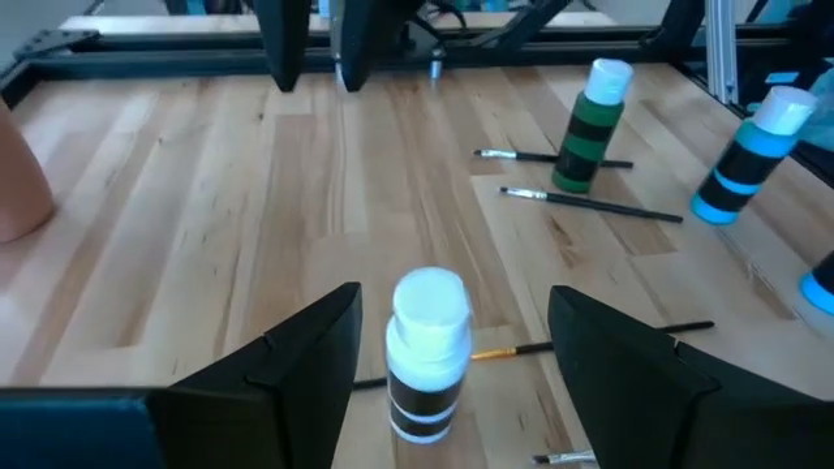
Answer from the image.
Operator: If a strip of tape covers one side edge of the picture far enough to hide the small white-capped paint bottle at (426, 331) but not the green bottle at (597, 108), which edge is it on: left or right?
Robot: Left
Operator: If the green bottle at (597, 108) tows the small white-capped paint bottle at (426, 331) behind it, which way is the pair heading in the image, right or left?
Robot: Right
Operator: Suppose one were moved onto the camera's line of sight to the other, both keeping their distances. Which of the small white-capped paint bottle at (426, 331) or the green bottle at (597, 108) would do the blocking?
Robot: The small white-capped paint bottle
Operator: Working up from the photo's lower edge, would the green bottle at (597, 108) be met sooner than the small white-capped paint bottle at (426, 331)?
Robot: No
